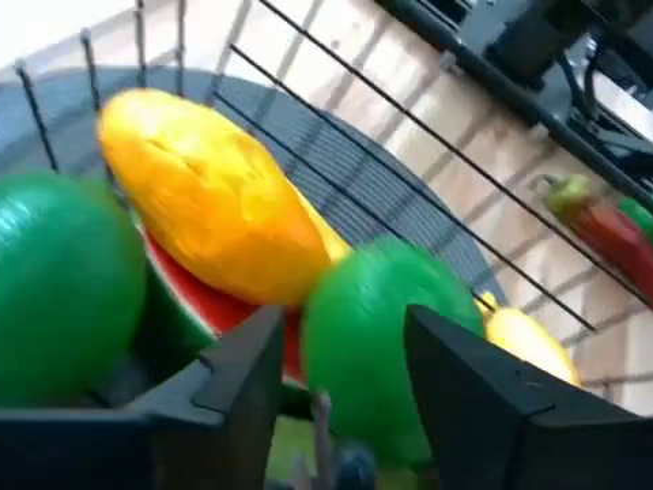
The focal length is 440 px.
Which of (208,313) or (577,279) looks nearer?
(208,313)

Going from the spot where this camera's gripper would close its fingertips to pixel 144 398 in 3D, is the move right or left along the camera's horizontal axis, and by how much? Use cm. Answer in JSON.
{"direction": "left", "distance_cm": 3.2}

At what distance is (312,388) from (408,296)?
45 mm

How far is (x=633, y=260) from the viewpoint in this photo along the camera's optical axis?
1.148 feet

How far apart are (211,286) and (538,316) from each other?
9.25 inches

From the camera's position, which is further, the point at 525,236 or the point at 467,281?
the point at 525,236

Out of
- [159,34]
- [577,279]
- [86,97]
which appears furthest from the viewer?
[577,279]

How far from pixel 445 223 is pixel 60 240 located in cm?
24.2

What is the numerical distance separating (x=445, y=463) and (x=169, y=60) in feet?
0.928

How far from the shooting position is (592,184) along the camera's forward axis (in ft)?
1.322

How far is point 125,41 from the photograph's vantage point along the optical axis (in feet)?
0.897

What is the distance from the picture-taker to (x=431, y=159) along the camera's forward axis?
0.336 m

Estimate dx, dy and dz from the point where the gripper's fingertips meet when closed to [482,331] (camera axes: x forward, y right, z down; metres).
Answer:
(0.043, 0.047, 0.010)

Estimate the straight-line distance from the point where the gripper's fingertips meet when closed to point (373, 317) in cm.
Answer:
3.1

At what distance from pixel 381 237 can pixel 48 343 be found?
19.7cm

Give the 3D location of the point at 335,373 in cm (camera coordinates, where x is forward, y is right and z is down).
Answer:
(14.2, 0.3, 4.2)

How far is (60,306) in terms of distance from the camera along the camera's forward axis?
0.124 metres

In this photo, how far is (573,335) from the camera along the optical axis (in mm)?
308

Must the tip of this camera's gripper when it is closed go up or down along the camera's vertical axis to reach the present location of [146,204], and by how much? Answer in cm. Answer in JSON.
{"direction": "up", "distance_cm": 3.5}

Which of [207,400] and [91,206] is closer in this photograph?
[207,400]

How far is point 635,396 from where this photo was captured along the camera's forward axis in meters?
0.305

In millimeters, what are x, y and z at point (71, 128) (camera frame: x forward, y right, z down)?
(231, -137, -63)

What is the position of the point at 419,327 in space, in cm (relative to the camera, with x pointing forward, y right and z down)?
(9.2, 1.9, 1.7)

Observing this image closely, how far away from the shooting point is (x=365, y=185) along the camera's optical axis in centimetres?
29.5

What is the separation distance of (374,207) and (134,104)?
0.164 metres

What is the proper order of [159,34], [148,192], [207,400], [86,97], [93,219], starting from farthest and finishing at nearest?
[159,34] → [86,97] → [148,192] → [93,219] → [207,400]

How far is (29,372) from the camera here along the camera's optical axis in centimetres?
12.0
